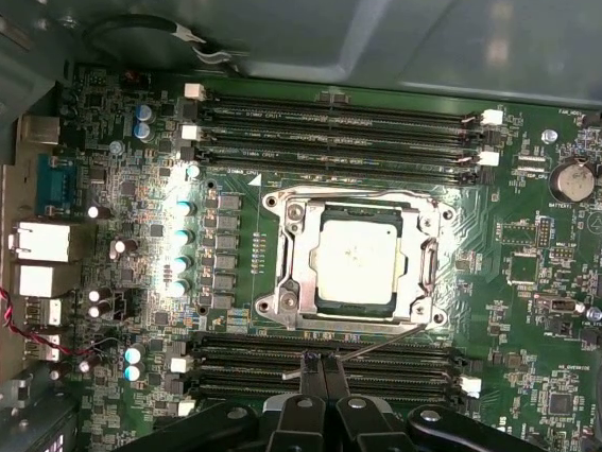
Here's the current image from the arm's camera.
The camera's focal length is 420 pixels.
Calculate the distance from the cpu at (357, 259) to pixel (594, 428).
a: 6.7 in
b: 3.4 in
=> a
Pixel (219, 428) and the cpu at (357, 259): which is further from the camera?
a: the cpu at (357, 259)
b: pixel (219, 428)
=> a
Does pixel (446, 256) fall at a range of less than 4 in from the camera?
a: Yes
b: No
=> b
